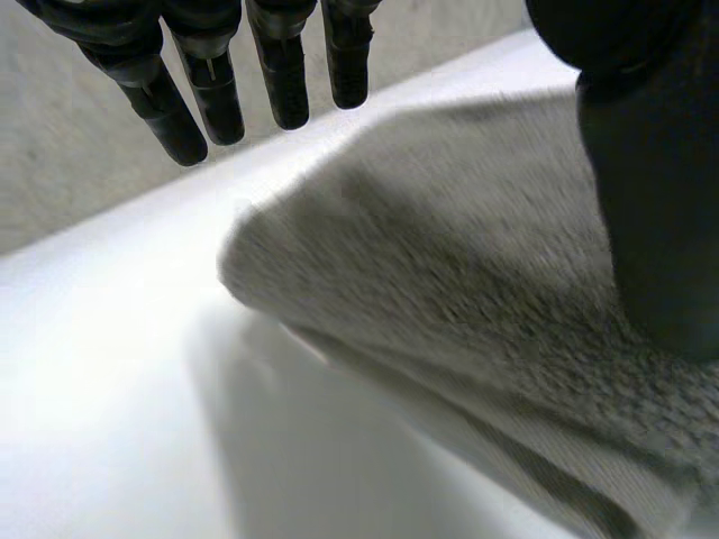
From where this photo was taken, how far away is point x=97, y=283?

Point x=97, y=283 sits about 39.5 centimeters away.

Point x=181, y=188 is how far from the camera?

About 58.9 centimeters.

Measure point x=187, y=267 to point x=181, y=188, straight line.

25.7 centimeters or so.

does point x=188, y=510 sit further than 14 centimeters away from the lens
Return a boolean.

True

